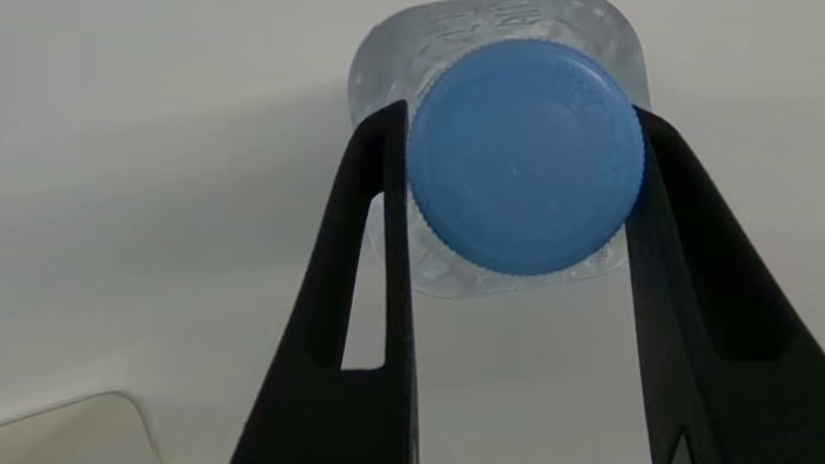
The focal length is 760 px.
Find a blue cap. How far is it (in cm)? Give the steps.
Position in the image: (527, 140)
Edges: (442, 74), (608, 240)
Span in the image = √((608 - 442)² + (240 - 74)²) = 235 px
Real span ≈ 2.9 cm
Distance = focal length × real span / span in the image = 760 × 2.9 / 235 = 9.4 cm
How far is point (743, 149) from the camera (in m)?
0.273
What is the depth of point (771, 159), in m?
0.273
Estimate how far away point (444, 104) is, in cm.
9.4
